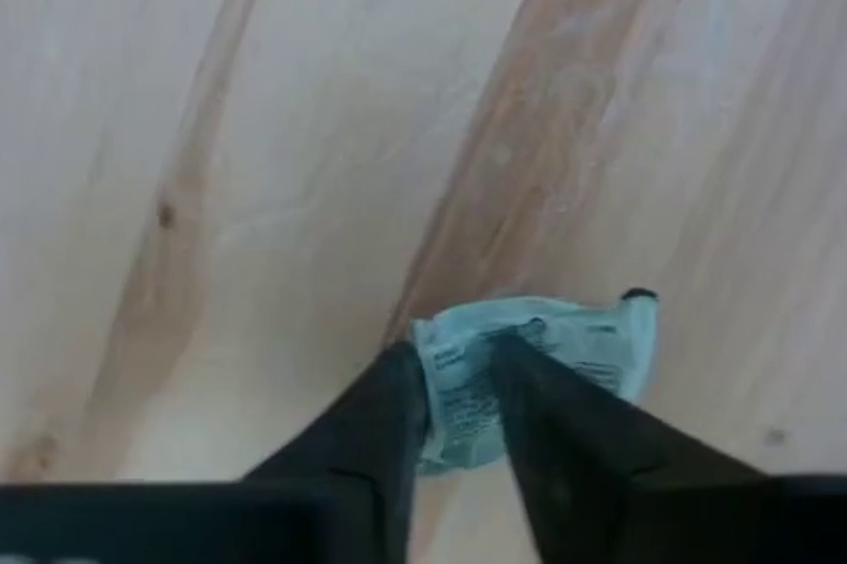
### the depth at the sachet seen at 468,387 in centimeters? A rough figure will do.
10 centimeters

